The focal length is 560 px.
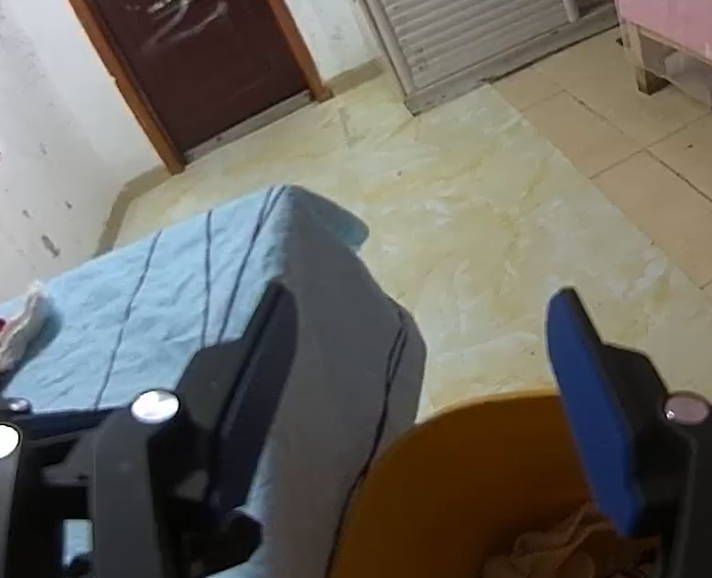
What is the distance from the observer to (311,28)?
2393 millimetres

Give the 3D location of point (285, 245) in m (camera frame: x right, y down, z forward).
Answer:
(-0.043, -0.026, 0.343)

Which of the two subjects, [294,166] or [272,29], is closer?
[294,166]

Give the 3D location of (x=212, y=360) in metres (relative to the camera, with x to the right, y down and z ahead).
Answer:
(-0.026, 0.014, 0.100)

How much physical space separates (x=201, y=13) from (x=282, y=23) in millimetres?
393

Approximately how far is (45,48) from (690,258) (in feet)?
8.915

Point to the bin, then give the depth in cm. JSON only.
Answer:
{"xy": [426, 566], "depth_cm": 36.9}

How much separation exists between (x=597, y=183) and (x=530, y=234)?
23.6 centimetres

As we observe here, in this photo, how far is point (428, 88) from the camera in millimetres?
2013

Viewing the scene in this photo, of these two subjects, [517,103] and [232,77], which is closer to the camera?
[517,103]

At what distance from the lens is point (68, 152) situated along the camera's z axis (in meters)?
2.331

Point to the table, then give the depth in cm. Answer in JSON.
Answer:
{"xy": [182, 292], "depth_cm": 34.5}

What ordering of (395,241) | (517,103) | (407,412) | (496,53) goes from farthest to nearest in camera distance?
(496,53) → (517,103) → (395,241) → (407,412)

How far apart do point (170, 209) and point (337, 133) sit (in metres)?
0.832

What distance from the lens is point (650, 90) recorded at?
150.8 cm

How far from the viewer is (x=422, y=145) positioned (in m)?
1.880

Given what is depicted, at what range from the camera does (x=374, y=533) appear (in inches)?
12.67

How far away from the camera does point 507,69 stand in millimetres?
1978

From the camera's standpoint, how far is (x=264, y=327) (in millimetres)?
109
